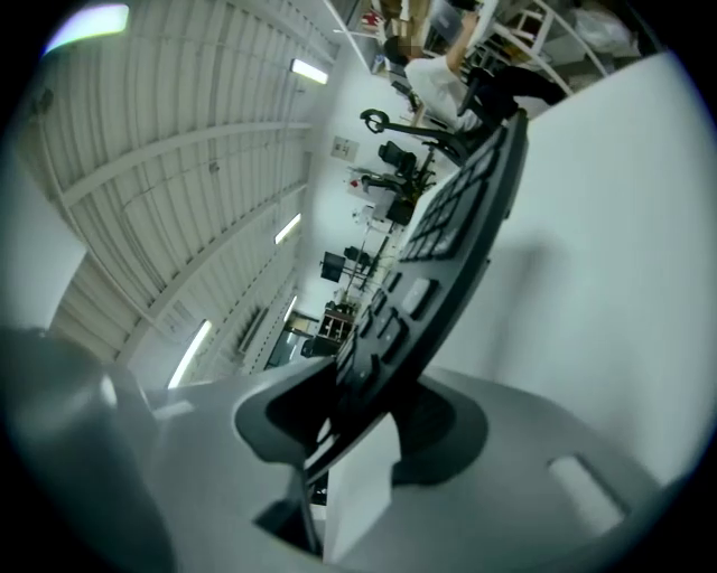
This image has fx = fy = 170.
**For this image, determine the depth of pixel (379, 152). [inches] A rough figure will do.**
118

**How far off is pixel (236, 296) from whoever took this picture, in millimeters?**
3151

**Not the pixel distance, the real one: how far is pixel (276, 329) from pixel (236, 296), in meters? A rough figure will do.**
2.22

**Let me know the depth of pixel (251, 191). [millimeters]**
2451

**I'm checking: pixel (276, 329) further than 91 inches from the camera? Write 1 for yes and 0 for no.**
1

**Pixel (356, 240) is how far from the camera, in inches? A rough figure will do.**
193

